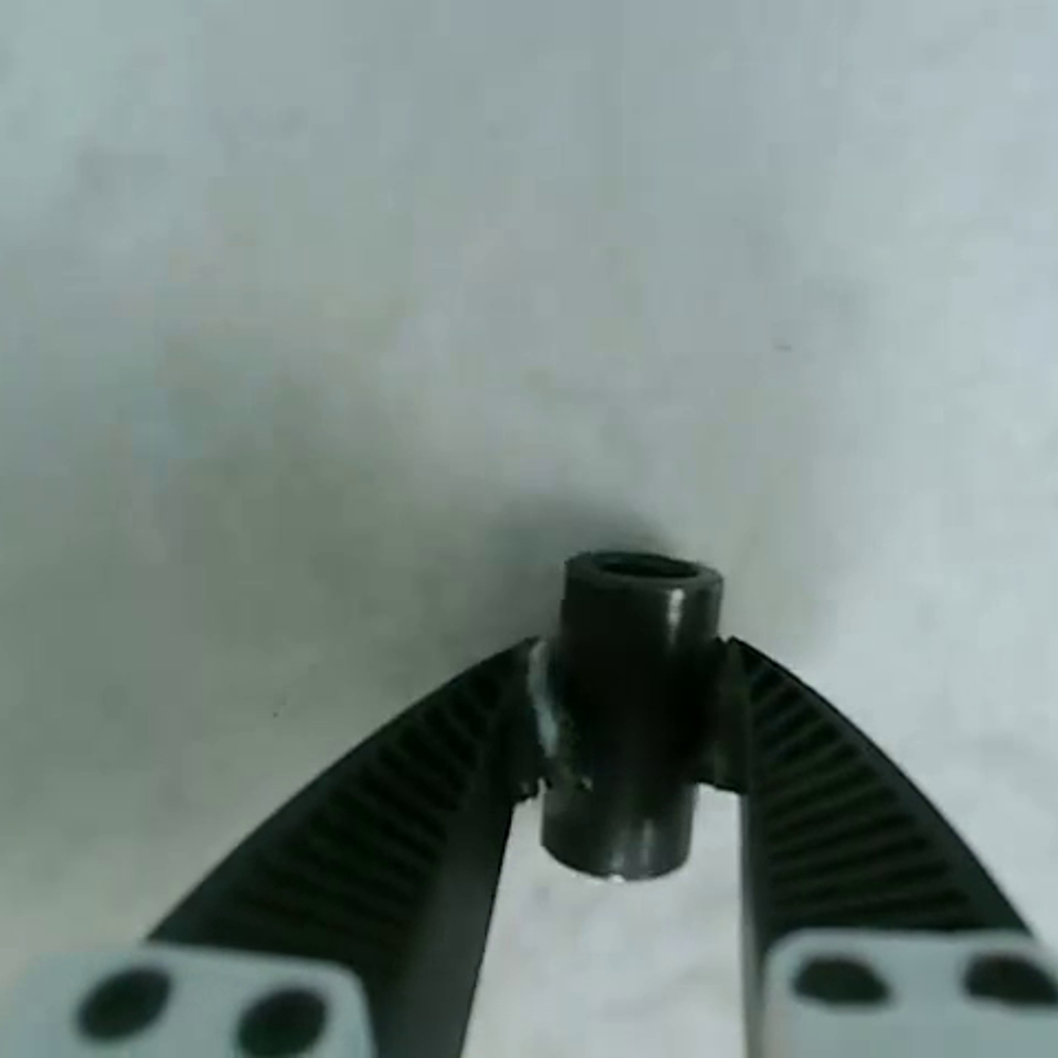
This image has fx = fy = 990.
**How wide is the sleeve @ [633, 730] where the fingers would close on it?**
roughly 23 mm

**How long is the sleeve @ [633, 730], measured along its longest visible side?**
roughly 43 mm

